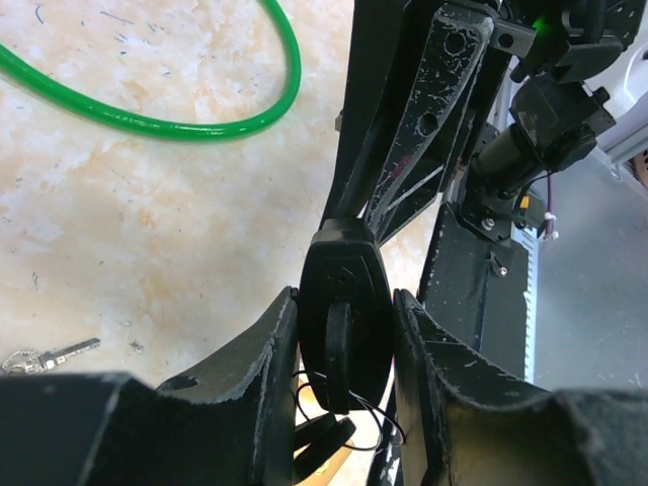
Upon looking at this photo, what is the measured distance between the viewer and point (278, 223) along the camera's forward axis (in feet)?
1.122

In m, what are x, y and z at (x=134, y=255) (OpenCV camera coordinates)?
(-0.118, 0.008, 0.278)

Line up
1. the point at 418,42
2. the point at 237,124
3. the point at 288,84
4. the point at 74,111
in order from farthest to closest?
the point at 288,84, the point at 237,124, the point at 74,111, the point at 418,42

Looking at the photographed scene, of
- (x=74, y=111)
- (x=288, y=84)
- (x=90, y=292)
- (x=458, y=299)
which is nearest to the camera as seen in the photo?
(x=90, y=292)

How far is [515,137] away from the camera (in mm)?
443

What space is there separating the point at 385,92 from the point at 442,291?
0.796ft

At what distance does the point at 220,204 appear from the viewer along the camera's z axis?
0.325 meters

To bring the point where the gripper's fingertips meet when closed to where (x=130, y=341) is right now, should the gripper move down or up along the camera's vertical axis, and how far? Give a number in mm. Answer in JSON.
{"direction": "down", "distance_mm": 37}

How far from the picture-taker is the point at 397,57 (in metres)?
0.178

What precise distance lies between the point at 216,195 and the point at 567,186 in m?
0.508

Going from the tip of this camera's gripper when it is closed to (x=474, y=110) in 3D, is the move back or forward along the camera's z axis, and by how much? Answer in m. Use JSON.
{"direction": "forward", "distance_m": 0.060}

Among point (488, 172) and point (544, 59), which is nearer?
point (544, 59)

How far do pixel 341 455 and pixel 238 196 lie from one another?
19.5 centimetres

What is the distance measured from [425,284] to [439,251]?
4.3 cm

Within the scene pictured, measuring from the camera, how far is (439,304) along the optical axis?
0.378 m

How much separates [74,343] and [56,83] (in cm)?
17.6

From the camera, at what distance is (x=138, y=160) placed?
0.311 metres

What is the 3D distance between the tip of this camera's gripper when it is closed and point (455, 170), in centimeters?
11.8

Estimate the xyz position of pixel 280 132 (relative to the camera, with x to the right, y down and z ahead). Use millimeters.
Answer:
(-38, -98, 390)

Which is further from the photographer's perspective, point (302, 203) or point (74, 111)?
point (302, 203)

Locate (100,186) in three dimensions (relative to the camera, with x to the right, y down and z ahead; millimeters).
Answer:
(-144, -36, 289)

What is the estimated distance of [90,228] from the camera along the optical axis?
27.4 centimetres

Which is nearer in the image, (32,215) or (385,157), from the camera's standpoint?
(385,157)

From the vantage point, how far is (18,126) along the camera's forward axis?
284 mm

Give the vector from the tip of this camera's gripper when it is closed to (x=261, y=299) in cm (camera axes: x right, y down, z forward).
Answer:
(-5.1, 1.9, 15.6)

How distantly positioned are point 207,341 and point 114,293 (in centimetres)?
6.0

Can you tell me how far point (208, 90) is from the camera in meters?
0.373
